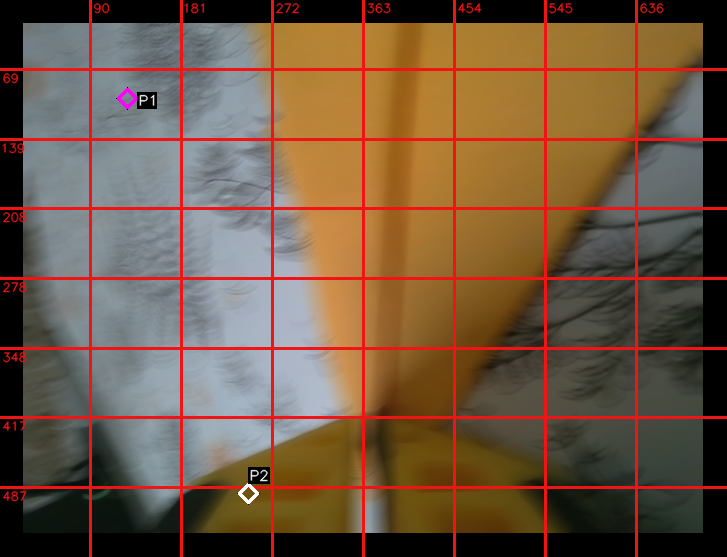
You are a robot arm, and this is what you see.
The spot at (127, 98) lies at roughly 18.5 cm from the camera.
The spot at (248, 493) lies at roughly 6.1 cm from the camera.
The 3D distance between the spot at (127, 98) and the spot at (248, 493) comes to 19.0 cm.
